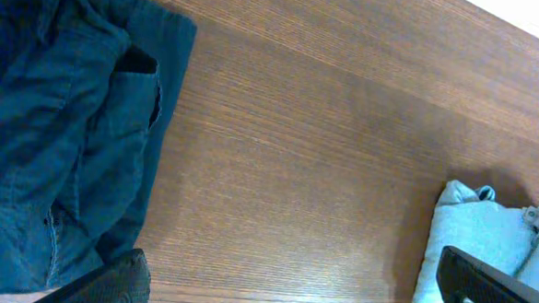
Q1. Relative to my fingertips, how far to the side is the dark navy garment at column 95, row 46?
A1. left 121 mm

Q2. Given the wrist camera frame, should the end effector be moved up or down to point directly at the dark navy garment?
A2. up

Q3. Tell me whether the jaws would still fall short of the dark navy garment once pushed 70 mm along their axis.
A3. yes

